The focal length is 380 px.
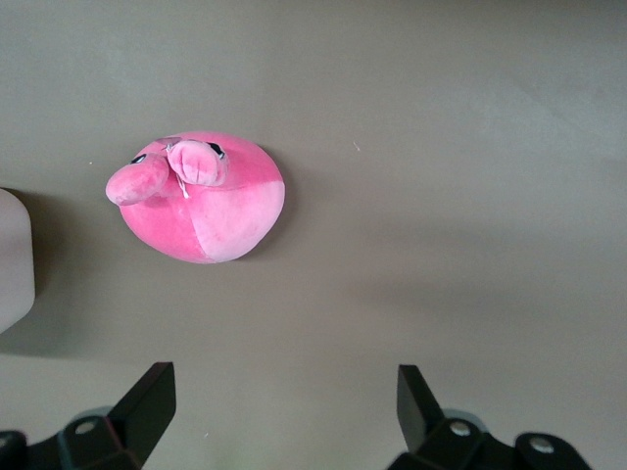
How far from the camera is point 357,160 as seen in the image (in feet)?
1.666

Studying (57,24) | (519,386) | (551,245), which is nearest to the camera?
(57,24)

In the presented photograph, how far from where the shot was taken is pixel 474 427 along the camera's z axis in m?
0.105

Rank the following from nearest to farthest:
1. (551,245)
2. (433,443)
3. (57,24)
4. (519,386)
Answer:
(433,443)
(57,24)
(551,245)
(519,386)

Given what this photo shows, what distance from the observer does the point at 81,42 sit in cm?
47.3

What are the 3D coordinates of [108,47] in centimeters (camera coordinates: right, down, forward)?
(-26.3, -23.9, 47.4)

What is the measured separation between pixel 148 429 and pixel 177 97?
452 mm

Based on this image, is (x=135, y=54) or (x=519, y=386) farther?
(x=519, y=386)

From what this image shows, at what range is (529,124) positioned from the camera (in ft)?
1.631

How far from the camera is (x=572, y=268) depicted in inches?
21.42

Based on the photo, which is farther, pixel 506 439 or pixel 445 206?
pixel 506 439

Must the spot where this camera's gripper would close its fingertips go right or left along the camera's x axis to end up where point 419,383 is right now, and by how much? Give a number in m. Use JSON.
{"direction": "right", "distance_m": 0.047}

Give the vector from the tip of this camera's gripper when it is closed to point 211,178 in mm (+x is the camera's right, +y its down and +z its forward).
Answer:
(-84, -112, 179)

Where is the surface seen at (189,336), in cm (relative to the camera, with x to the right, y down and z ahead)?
(-19.1, 15.1, 57.0)

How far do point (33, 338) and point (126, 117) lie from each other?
14.52 inches

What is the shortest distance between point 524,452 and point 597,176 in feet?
1.807

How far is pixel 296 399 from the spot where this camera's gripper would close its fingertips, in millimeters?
474

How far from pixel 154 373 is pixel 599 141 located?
0.597 metres

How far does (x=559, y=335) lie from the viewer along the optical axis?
0.568 m

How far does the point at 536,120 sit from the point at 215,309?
0.515m

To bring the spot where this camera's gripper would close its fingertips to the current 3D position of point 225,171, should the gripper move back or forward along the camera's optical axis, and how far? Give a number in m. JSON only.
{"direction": "forward", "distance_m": 0.192}

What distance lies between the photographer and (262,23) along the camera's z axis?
468 mm

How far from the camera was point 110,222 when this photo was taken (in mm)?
528

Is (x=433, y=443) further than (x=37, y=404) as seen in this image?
No

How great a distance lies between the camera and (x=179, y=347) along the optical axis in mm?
574

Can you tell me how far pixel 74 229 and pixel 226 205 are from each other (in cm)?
28.4

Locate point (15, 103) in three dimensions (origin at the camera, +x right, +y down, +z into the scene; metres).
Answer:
(-0.392, -0.174, 0.490)
